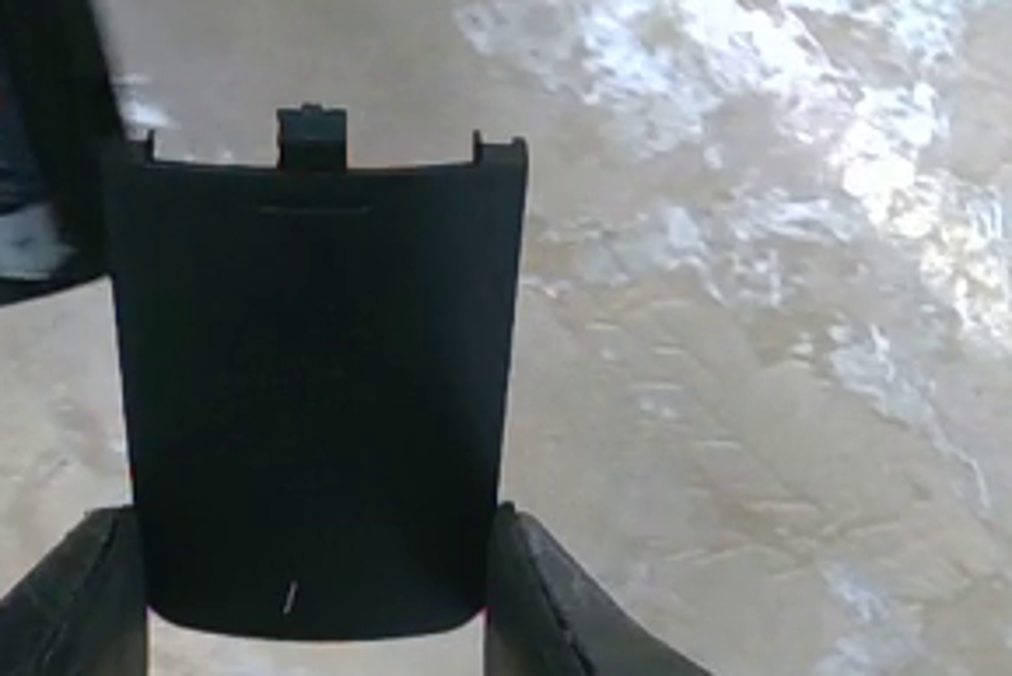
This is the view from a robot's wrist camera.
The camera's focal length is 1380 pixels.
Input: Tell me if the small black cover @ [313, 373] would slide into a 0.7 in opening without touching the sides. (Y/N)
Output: N
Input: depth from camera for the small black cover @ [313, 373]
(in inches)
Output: Looks like 5.2 in.
